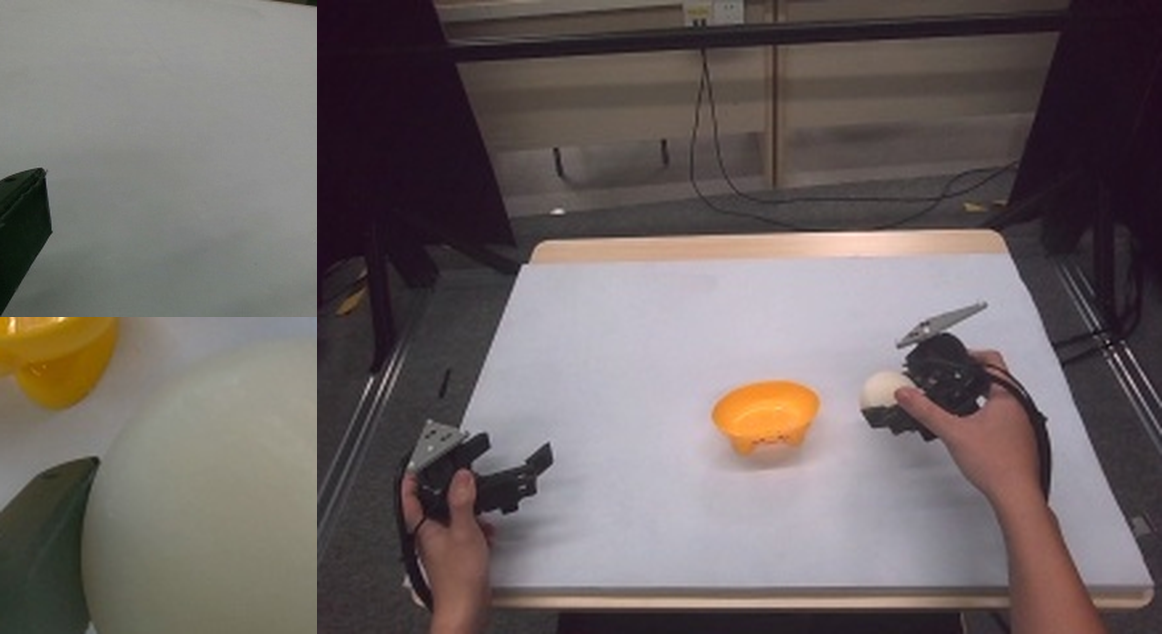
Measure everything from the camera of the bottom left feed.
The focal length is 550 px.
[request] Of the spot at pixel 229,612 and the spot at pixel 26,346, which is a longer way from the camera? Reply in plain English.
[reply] From the camera's viewpoint, the farther of the spot at pixel 229,612 and the spot at pixel 26,346 is the spot at pixel 26,346.
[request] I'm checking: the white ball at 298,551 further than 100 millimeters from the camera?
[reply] no
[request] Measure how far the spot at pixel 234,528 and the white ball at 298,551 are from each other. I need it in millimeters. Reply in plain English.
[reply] distance from the spot at pixel 234,528 to the white ball at 298,551 is roughly 8 millimeters
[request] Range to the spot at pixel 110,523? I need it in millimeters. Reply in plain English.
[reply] The distance from the camera to the spot at pixel 110,523 comes out to 74 millimeters.
